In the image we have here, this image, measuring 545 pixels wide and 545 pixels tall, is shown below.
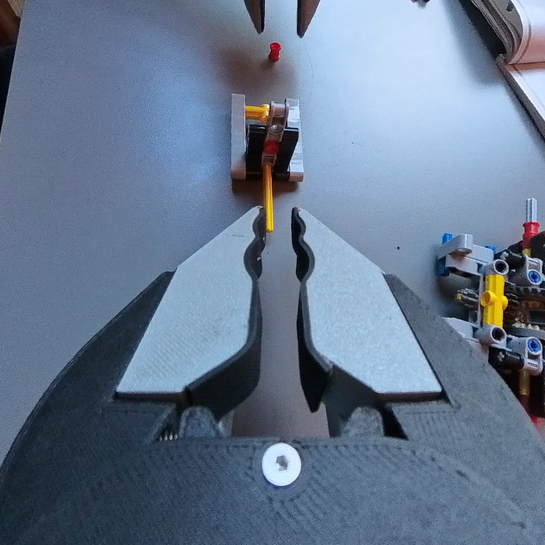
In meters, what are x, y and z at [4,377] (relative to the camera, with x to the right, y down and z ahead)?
(-0.111, 0.042, 0.142)

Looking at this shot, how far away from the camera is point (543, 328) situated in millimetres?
151

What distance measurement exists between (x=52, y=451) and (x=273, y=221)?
0.442 feet

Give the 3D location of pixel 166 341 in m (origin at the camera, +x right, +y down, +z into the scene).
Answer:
(-0.024, 0.015, 0.077)

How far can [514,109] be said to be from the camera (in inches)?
8.50

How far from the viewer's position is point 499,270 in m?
0.15

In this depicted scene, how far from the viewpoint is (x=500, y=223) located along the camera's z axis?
188 millimetres

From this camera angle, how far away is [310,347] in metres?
0.07

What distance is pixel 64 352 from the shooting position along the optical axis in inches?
5.79

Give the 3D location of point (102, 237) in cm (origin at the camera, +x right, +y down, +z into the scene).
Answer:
(-8.4, -1.9, 16.2)

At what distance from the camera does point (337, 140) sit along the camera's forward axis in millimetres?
193

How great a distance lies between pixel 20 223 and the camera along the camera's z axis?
6.30 inches

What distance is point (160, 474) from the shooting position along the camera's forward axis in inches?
2.06

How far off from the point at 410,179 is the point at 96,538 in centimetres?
20.1
